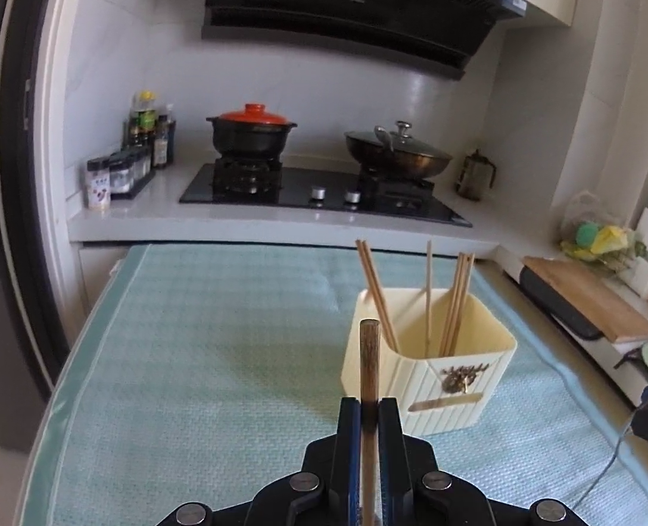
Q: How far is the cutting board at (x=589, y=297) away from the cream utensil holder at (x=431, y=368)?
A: 54 cm
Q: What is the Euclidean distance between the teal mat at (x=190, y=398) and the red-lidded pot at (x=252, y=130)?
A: 69 cm
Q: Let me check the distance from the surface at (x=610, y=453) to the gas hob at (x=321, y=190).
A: 80 cm
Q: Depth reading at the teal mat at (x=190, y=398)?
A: 38 cm
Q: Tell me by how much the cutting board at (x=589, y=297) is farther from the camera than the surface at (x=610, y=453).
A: 27 cm
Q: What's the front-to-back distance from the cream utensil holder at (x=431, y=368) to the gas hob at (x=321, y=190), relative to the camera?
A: 56 cm
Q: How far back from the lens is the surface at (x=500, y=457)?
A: 35 cm
